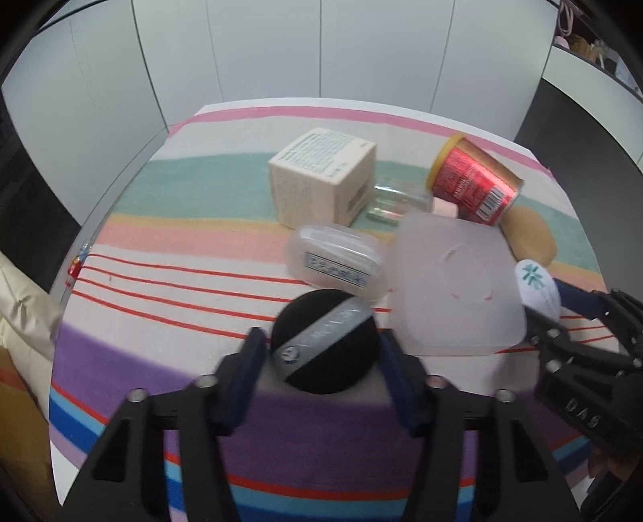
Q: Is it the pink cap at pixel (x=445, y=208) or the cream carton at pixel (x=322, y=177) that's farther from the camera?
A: the pink cap
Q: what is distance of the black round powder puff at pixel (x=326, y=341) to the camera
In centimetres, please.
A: roughly 11.2 centimetres
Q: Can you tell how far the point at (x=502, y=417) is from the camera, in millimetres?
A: roughly 51 millimetres
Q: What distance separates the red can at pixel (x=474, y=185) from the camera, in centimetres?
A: roughly 13.0 centimetres
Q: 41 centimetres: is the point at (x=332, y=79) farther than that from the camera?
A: yes
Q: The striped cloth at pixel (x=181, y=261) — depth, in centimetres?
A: roughly 14.9 centimetres
